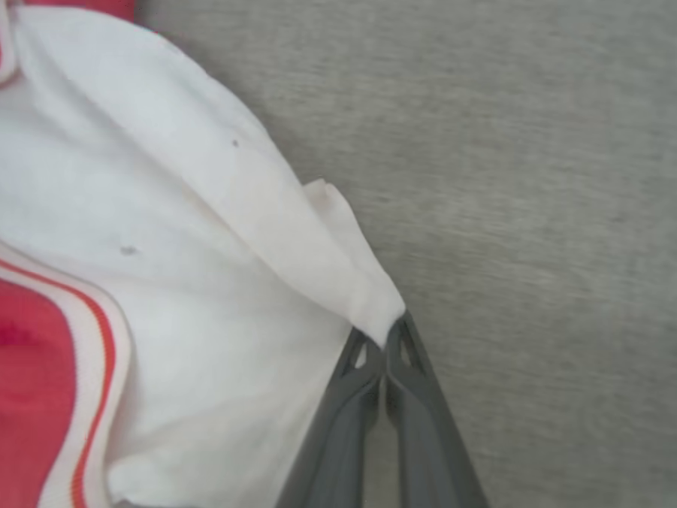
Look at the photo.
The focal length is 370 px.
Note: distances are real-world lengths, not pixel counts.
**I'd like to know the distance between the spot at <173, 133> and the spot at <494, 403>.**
The distance is about 11 cm.

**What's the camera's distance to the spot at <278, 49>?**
I'd estimate 11 cm.

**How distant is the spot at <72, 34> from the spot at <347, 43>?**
~8 cm

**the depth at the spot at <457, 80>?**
Around 10 cm.

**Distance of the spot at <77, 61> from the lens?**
Looks like 11 cm.

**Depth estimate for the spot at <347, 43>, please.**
About 11 cm from the camera.

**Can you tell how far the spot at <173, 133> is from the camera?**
Depth: 10 cm.

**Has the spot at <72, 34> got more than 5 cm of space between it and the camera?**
Yep

